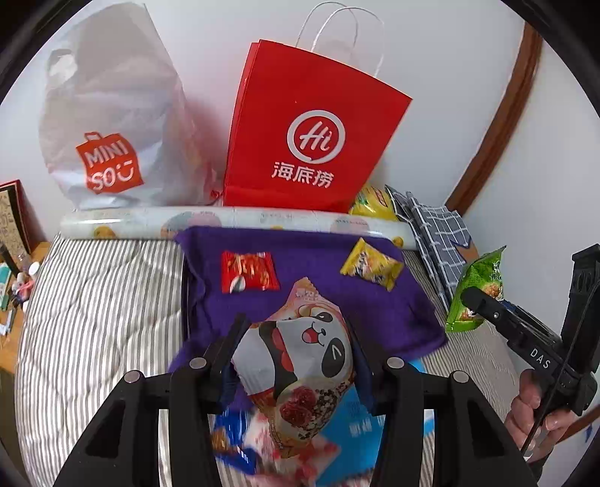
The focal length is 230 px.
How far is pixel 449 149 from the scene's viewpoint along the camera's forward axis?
18.95 inches

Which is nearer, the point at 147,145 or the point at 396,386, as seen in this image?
the point at 396,386

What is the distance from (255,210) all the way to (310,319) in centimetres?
24.9

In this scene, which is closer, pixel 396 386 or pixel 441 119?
pixel 396 386

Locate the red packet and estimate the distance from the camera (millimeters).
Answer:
(248, 271), 262 millimeters

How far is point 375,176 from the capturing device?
0.513 metres

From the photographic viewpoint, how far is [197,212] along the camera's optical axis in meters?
0.276

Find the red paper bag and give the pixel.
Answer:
(308, 127)

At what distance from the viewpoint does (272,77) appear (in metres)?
0.211

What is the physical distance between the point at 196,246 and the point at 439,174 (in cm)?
65.5

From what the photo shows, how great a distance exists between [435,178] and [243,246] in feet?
1.923

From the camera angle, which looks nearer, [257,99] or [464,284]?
[464,284]

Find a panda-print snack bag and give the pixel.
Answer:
[300, 359]

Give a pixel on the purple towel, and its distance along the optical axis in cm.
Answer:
(322, 262), 34.1 cm

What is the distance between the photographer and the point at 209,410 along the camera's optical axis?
0.061 metres

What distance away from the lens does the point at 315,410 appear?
0.232 feet

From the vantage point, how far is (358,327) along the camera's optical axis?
0.096 metres

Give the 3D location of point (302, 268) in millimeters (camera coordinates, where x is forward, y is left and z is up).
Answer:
(322, -8, -12)

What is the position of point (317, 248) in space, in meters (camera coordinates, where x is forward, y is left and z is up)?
(0.345, -0.032, 0.018)

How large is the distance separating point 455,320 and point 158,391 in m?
0.220

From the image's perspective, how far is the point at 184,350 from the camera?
0.168 meters
